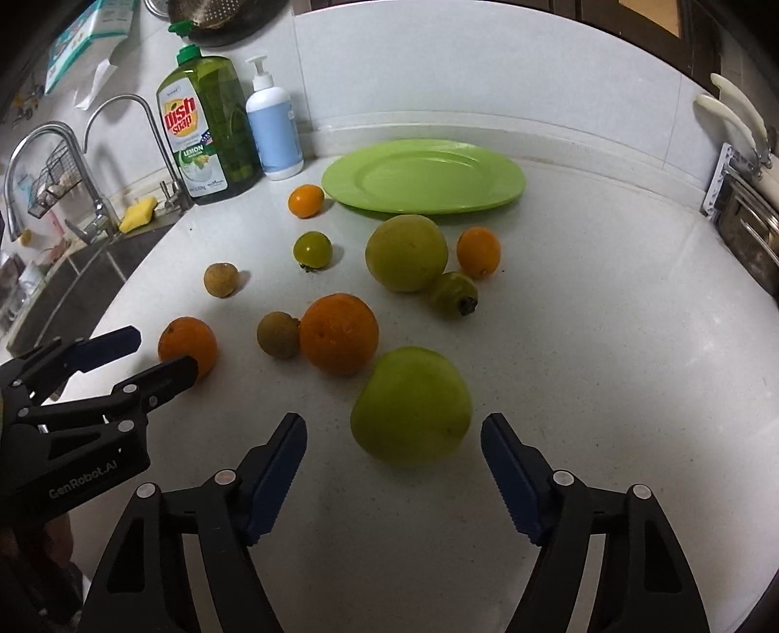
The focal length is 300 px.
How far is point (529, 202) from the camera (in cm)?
27.0
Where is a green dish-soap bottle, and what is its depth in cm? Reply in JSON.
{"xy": [214, 110], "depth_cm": 24.3}
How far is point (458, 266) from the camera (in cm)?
21.1
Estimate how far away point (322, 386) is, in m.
0.159
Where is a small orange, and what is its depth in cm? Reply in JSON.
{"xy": [339, 328], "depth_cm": 13.8}
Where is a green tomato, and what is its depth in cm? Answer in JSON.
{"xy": [312, 251], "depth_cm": 20.3}
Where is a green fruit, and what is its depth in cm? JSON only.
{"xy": [412, 409], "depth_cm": 10.1}
